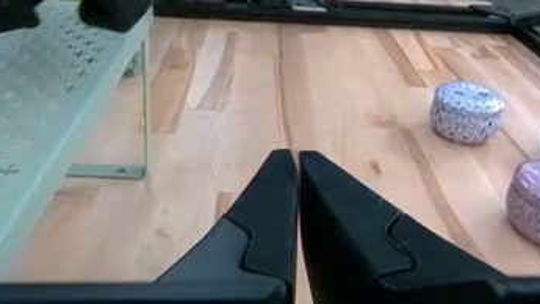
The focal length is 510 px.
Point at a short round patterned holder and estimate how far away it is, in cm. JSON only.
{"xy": [467, 110], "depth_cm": 45.0}
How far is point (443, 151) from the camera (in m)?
0.453
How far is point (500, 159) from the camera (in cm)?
44.4
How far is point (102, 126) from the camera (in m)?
0.464
